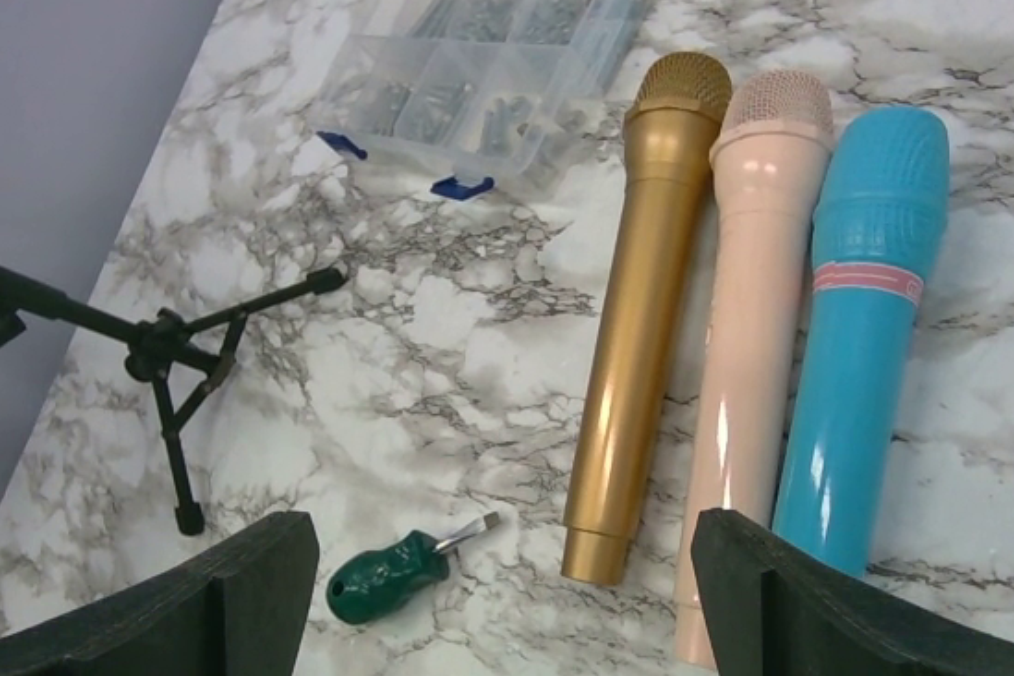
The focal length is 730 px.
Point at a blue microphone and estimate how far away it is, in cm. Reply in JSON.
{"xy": [883, 198], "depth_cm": 24.7}
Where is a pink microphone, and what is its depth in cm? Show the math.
Position in the image: (772, 150)
Endpoints: (687, 661), (784, 70)
Apparent size = √((784 - 687)² + (661 - 70)²) = 599 px
Actual size ≈ 22.9 cm
Depth = focal length × actual size / apparent size = 730 × 22.9 / 599 = 27.9 cm
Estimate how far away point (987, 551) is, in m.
0.241
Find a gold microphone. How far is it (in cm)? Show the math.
Position in the image: (673, 119)
Endpoints: (575, 579), (689, 52)
Apparent size = √((689 - 575)² + (579 - 52)²) = 539 px
Actual size ≈ 23.1 cm
Depth = focal length × actual size / apparent size = 730 × 23.1 / 539 = 31.3 cm
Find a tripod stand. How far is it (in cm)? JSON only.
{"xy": [161, 344], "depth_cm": 45.7}
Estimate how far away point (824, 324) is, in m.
0.255
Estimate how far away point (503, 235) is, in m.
0.402
